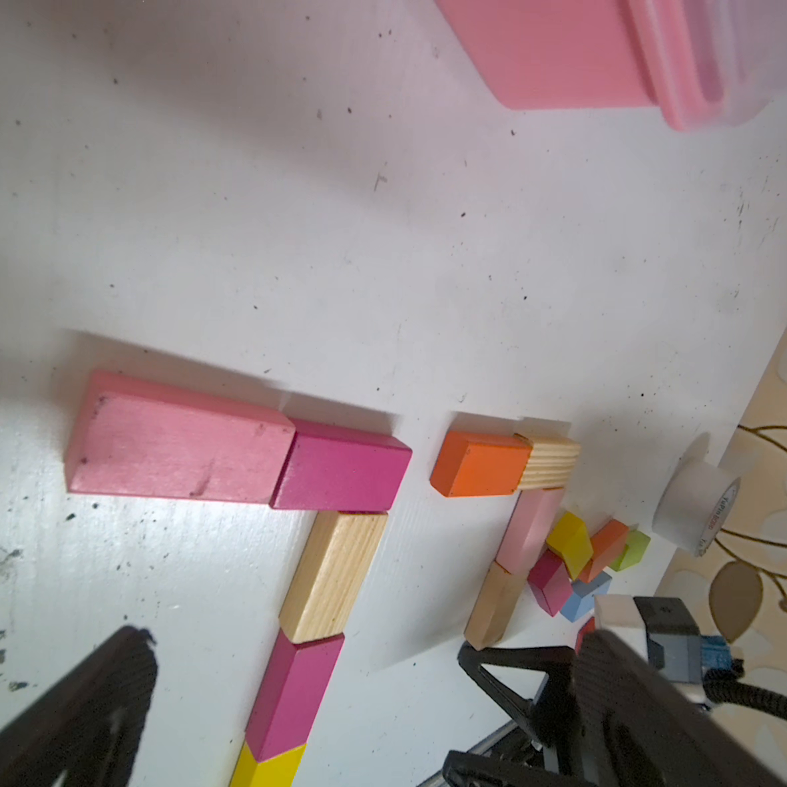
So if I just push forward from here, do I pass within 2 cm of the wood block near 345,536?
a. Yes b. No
b

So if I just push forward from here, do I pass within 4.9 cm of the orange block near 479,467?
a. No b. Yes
a

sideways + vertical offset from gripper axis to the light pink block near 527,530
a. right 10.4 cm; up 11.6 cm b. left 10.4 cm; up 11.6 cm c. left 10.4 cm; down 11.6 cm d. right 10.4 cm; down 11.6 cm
d

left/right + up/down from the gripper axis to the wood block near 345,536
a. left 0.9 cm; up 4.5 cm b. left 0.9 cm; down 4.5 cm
b

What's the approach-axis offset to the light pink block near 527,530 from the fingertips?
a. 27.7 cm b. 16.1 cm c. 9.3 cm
b

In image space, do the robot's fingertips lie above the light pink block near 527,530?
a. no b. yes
a

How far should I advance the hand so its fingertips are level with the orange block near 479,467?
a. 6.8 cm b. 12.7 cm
b

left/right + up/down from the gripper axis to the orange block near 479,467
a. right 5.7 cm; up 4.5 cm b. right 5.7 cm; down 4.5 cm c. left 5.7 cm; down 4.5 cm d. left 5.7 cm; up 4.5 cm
b

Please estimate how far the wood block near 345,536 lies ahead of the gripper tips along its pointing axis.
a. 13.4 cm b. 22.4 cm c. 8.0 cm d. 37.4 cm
c

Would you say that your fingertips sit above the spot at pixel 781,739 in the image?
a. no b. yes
b

